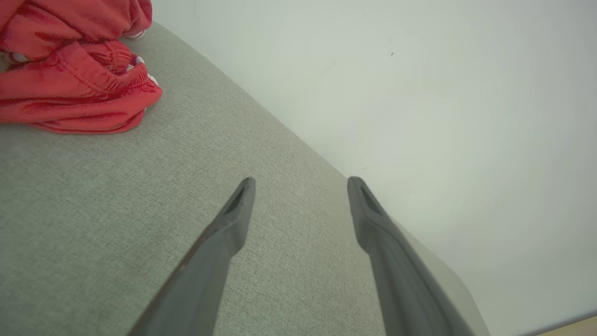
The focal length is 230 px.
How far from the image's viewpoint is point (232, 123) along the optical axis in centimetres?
32.3

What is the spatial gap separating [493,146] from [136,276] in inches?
31.50

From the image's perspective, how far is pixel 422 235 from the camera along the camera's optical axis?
30.92 inches

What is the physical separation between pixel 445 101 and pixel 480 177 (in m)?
0.271

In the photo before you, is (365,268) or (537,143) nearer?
(365,268)

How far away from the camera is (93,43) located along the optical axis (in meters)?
0.182

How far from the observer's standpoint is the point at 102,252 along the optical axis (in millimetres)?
145

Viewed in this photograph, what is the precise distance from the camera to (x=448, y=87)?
0.540m

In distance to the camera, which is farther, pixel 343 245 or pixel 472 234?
pixel 472 234

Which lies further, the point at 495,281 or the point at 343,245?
the point at 495,281

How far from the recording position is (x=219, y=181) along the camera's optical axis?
0.789 ft

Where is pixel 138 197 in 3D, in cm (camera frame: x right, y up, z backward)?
(-13.0, -1.5, -17.9)

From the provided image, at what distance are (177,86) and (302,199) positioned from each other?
228mm

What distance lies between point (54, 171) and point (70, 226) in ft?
0.147

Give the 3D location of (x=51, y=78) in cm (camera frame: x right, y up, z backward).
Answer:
(-17.2, 6.9, -14.4)

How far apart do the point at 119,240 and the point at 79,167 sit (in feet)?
0.214

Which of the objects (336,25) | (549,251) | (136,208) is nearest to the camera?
(136,208)

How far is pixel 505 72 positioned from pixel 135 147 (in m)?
0.736

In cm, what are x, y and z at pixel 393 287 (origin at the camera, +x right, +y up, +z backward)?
(2.7, -3.2, -6.5)

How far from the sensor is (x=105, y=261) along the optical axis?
144 millimetres

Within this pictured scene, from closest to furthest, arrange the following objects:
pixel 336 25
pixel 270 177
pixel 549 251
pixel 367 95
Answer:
pixel 270 177, pixel 336 25, pixel 367 95, pixel 549 251

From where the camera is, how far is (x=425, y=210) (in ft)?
2.394

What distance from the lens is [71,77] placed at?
0.499ft
